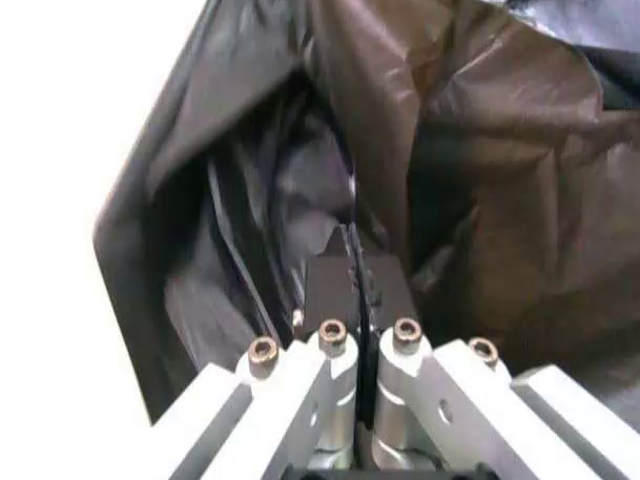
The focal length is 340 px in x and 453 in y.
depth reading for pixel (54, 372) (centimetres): 23
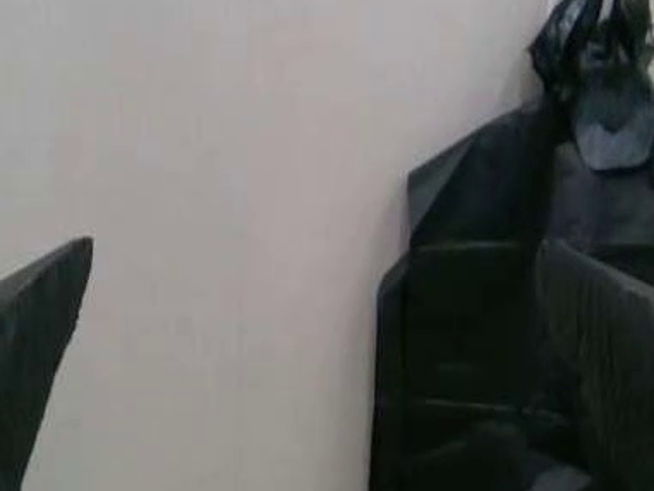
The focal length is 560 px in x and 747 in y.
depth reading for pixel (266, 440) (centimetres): 47
